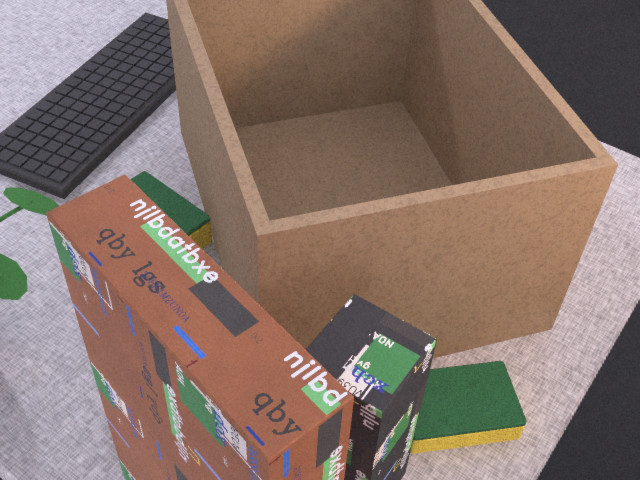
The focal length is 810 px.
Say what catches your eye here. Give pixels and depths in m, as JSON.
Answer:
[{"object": "box", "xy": [190, 353], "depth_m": 0.394}, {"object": "sponge", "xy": [468, 408], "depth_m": 0.712}]

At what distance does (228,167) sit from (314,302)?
0.428 ft

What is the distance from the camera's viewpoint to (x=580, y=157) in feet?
2.237

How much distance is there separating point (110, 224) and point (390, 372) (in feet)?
0.682

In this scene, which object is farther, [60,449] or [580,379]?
[580,379]

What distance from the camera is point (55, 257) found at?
85.5 cm

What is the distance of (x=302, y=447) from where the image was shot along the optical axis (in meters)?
0.375

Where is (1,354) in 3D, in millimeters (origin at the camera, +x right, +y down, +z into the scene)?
(-303, 109, 769)

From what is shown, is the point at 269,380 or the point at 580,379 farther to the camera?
the point at 580,379

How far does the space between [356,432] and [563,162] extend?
1.038ft

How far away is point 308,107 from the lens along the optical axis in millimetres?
1020

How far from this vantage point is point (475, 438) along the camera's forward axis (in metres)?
0.710

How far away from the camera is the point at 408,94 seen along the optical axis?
1.029 metres

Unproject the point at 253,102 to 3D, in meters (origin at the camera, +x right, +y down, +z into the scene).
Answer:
(-0.081, -0.168, 0.989)

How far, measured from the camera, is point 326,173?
95.7 cm

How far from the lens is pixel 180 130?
1006mm

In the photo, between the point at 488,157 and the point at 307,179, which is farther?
the point at 307,179

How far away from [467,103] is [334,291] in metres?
0.318
